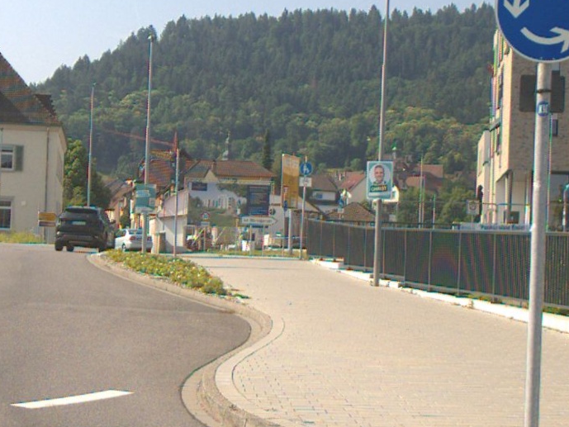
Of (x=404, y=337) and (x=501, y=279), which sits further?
(x=501, y=279)

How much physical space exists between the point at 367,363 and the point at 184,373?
1.83 m

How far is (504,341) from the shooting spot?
16.2 m

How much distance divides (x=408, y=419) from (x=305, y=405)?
0.86m

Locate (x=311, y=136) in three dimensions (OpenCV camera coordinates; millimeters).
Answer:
(879, -2438, 44778)

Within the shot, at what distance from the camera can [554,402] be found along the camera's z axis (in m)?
10.9

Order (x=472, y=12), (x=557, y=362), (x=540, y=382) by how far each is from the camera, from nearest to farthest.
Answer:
(x=472, y=12) < (x=540, y=382) < (x=557, y=362)

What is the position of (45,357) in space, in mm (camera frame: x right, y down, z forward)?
(-2511, 1443, 13848)

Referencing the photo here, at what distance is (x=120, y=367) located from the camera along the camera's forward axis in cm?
1323

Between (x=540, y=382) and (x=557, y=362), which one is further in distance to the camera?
(x=557, y=362)

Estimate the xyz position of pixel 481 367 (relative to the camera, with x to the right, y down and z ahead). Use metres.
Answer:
(1.91, 1.44, 13.41)

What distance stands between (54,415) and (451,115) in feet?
13.0

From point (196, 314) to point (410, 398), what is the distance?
9.87 metres

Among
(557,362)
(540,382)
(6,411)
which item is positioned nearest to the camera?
(6,411)

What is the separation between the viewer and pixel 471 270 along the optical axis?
2458 centimetres

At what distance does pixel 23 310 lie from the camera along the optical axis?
18.8 metres

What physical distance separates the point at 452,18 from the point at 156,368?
6.42m

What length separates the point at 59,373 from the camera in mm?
12480

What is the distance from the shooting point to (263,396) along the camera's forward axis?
1074 centimetres

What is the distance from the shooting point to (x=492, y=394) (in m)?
11.3

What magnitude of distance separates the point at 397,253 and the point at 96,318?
13907 millimetres

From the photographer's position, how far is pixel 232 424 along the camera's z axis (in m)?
9.97

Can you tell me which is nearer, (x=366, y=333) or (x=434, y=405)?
(x=434, y=405)
